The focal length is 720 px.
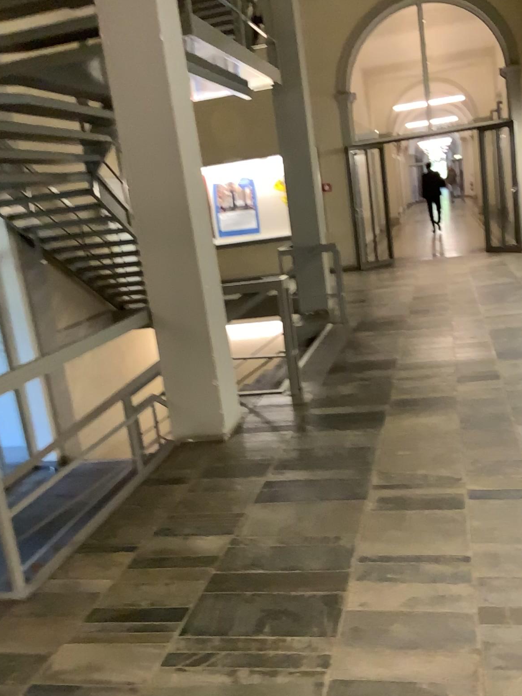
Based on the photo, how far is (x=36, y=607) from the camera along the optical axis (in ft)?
9.37

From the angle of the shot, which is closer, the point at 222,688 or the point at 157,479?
the point at 222,688

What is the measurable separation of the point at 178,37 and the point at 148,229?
3.98 ft

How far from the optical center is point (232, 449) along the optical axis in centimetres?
440

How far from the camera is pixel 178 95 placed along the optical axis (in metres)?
4.36

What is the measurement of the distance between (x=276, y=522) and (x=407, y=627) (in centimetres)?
104

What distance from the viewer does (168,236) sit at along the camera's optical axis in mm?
4374

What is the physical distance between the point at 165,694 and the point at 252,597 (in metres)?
0.57

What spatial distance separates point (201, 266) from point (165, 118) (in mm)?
903

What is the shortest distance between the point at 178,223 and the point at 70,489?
1.69 metres

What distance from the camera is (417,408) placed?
459 cm

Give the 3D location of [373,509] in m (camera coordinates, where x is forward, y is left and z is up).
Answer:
(3.30, -0.52, -0.75)

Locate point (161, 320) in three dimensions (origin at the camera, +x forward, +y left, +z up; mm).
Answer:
(4544, 629, 172)

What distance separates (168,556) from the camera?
10.3ft

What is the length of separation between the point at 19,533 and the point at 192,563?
82 centimetres

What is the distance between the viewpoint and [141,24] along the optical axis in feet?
13.9

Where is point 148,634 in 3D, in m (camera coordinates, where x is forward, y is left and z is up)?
(2.56, 0.41, -1.03)

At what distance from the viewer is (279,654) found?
2.34 metres

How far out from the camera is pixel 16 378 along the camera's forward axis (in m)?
3.19
